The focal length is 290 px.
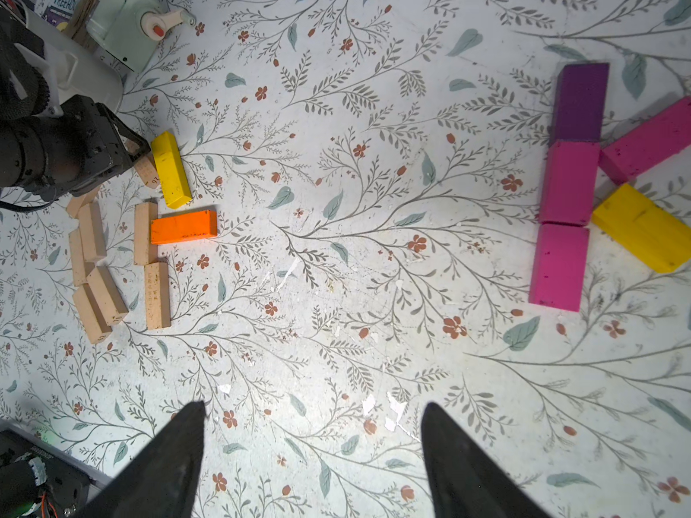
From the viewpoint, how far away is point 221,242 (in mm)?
332

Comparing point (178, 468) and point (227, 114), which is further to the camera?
point (227, 114)

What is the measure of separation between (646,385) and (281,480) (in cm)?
31.5

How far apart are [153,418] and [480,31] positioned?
52.8 centimetres

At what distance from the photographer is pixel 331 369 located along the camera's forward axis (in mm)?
292

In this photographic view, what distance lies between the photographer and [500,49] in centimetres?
28.0

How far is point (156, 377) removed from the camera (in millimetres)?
339

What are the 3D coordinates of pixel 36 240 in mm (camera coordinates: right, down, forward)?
(-496, -28, 412)

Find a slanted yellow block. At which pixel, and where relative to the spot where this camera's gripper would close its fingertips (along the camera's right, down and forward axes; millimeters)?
[648,226], offset (227, -71, 140)

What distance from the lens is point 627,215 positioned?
0.239 meters

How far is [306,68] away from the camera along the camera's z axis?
324mm

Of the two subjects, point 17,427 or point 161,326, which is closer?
point 161,326

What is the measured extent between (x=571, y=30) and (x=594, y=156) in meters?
0.111

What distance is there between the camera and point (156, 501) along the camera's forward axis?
0.066m

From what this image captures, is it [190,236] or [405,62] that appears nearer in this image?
[405,62]

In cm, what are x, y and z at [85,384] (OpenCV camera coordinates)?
(-35.8, 16.2, 36.5)

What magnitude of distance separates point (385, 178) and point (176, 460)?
0.268 metres

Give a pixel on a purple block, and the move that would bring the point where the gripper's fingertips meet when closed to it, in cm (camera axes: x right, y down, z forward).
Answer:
(580,101), offset (19.4, -16.6, 15.5)

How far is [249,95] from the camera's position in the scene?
34.0cm

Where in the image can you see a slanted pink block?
(660, 139)
